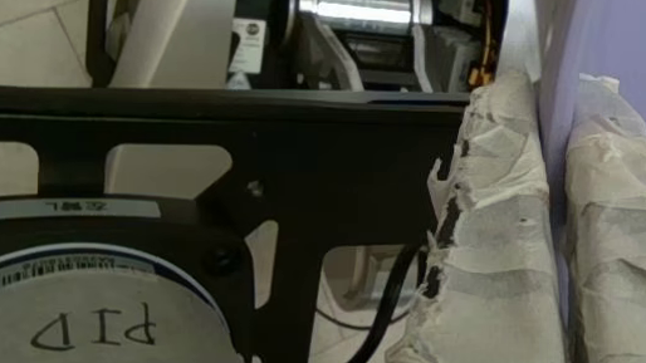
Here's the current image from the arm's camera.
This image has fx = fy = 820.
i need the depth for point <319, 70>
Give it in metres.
0.940 m.
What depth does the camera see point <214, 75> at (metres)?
0.927 m.
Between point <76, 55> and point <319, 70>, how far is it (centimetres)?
36.7 cm.
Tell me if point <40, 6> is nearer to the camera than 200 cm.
Yep.
